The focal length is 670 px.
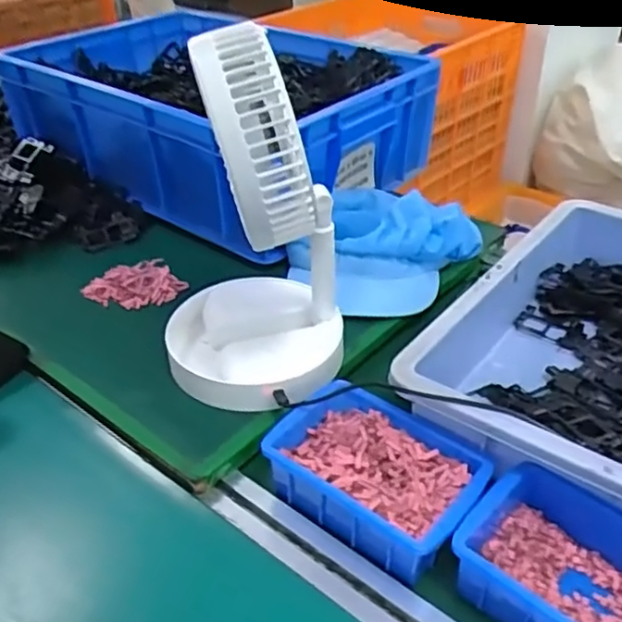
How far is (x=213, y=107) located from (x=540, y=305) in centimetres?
41.2

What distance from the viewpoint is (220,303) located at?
64.5cm

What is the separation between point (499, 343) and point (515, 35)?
0.891 m

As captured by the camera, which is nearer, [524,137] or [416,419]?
[416,419]

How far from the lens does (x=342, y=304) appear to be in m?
0.604

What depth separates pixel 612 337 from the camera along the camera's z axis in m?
0.632

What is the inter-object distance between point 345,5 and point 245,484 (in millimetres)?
1329

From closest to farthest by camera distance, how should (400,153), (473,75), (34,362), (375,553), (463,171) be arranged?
(375,553)
(34,362)
(400,153)
(473,75)
(463,171)

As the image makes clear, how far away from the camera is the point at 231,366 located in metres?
0.560

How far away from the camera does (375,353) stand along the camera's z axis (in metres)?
0.639

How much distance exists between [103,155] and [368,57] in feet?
1.130

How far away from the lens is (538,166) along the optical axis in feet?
4.947

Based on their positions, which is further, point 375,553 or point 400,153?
point 400,153

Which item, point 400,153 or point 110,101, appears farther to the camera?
point 400,153

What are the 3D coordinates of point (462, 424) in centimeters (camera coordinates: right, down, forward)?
(11.2, 8.4, 49.3)

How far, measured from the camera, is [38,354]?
1.989ft

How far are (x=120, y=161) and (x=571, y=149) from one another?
100.1cm

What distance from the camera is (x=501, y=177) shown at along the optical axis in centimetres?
151.3

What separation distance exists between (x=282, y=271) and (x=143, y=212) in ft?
0.580

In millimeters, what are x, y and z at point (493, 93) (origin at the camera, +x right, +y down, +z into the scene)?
(364, -432, 1327)

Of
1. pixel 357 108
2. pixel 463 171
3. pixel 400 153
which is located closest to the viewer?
pixel 357 108

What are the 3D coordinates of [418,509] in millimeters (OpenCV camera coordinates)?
(74, 137, 461)

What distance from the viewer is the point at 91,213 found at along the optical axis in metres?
0.752
